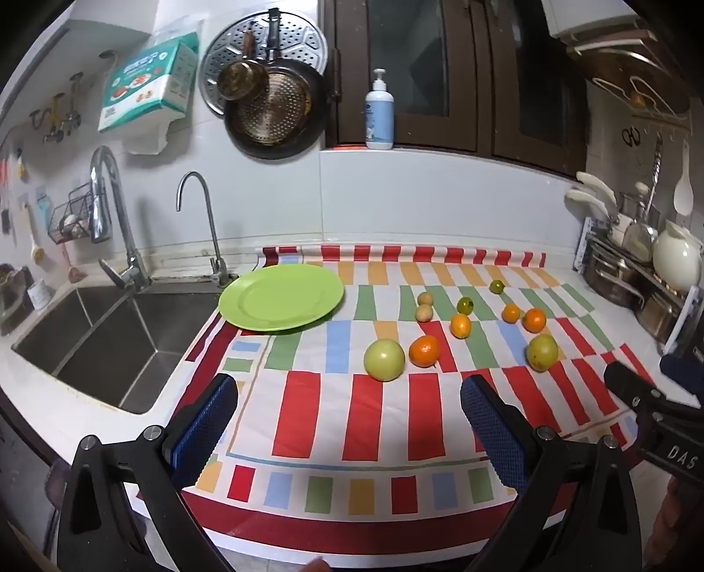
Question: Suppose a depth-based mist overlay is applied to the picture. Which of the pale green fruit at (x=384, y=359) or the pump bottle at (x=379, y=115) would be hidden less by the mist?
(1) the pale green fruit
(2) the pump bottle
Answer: 1

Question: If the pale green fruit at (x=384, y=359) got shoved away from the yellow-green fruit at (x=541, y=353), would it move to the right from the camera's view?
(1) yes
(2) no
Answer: 2

